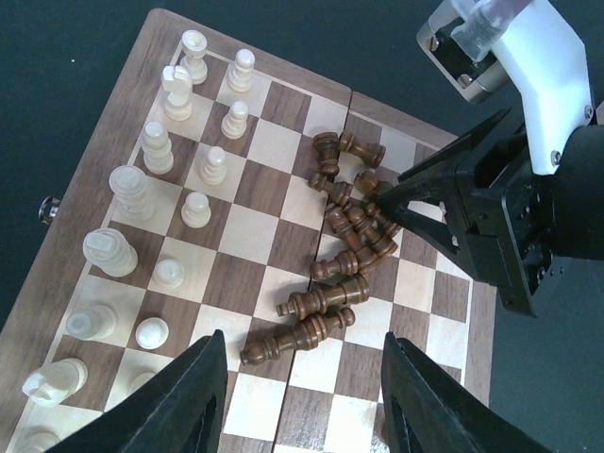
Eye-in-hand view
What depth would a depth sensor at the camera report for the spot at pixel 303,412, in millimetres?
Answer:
Approximately 207 millimetres.
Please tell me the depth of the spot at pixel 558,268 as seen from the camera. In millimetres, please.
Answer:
It's roughly 166 millimetres from the lens.
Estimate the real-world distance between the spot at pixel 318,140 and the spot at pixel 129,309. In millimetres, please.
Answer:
148 millimetres or so.
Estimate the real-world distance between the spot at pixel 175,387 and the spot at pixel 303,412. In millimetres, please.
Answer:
Somewhere around 162 millimetres.
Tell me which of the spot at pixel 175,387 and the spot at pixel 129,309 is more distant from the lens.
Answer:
The spot at pixel 129,309 is more distant.
